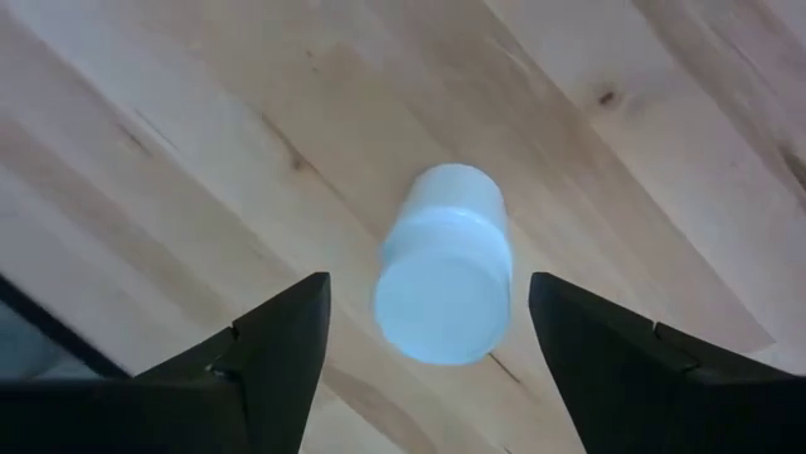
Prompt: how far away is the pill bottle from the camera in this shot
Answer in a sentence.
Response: Along the camera's viewing axis, the pill bottle is 9.7 centimetres out.

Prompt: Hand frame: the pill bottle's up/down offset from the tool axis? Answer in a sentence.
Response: In the eye-in-hand camera, the up/down gap between the gripper's aim and the pill bottle is 1.2 centimetres up.

